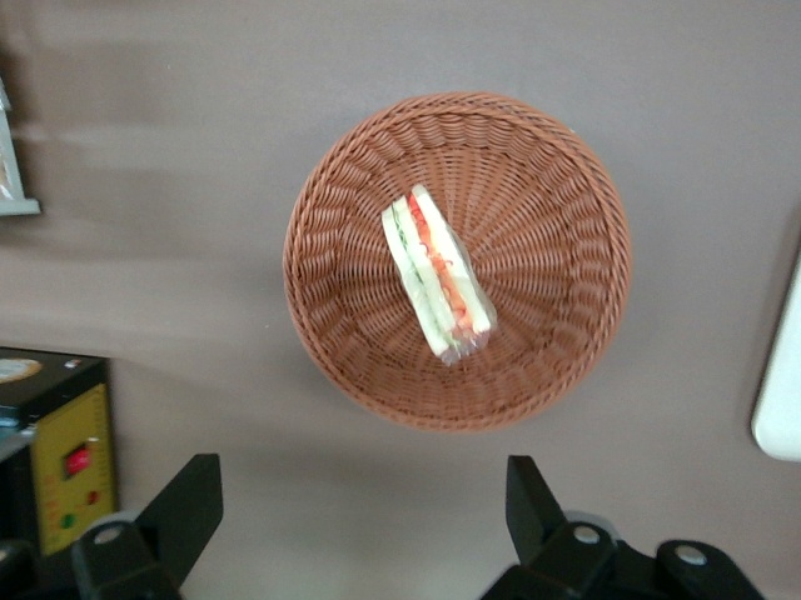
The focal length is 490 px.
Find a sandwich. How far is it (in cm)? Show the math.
Position in the image: (433, 276)
Opposite edges: (406, 288), (469, 257)
Apparent size = sqrt((469 - 406)^2 + (288 - 257)^2) = 70 px
Physical size ≈ 5.4 cm
Depth = focal length * physical size / apparent size = 490 * 5.4 / 70 = 37.8 cm
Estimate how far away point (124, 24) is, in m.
0.43
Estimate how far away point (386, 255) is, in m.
0.45
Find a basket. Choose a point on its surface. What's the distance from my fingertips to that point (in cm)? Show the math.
Where the fingertips would meet: pixel (367, 461), depth ≈ 16.3 cm
Basket: pixel (557, 338), depth ≈ 45.1 cm
Ahead = object depth - fingertip depth = 45.1 - 16.3 = 28.8 cm
Right of the fingertips ≈ 15.5 cm
Down from the fingertips ≈ -2.3 cm
Straight-line distance = sqrt(ahead^2 + right^2 + down^2) = sqrt(28.8^2 + 15.5^2 + (-2.3)^2) = 32.8 cm
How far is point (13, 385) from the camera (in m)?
0.43
